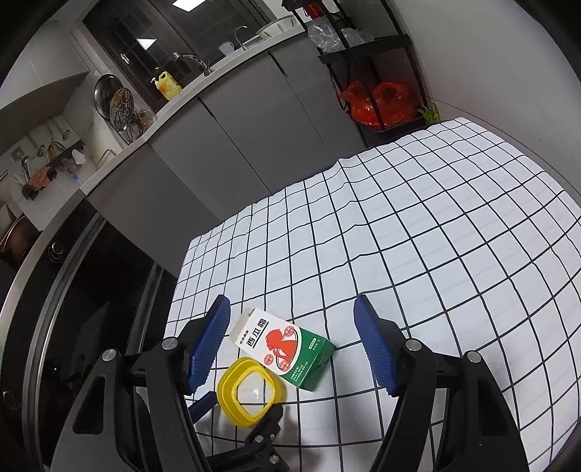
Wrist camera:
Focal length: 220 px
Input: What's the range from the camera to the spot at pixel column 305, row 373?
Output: About 6.6 inches.
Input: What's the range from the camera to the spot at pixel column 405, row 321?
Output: About 7.0 inches.
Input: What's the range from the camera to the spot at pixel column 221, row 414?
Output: About 7.9 inches.
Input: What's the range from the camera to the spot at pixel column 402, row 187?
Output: About 10.8 inches.
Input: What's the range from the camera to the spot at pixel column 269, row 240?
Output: About 13.8 inches.
